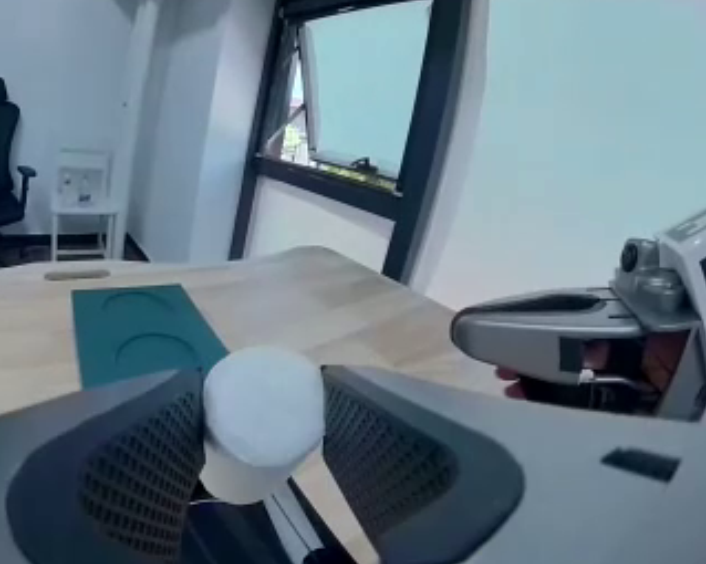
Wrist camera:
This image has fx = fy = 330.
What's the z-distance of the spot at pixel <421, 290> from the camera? Close to 125.1 cm.
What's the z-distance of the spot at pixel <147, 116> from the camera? Close to 175.1 cm.
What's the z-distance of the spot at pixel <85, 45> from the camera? Close to 133.4 cm.
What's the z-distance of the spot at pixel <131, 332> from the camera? Close to 31.1 cm.
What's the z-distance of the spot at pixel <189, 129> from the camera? Close to 143.8 cm.
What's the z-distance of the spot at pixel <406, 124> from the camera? Close to 130.0 cm.
